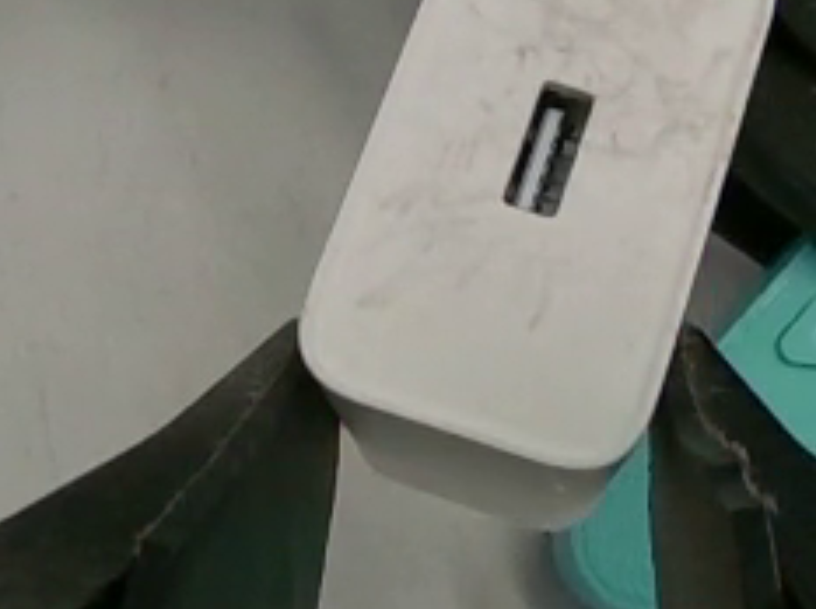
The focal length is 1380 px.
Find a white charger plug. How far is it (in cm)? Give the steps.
Location: (492, 320)
Edges: (368, 139), (703, 251)
Apparent size = √((703 - 368)² + (251 - 139)²) = 353 px
Actual size ≈ 3.1 cm
Depth = focal length · actual size / apparent size = 1380 · 3.1 / 353 = 12.1 cm
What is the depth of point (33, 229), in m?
0.31
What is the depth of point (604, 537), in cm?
24.3
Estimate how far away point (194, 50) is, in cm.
34.7
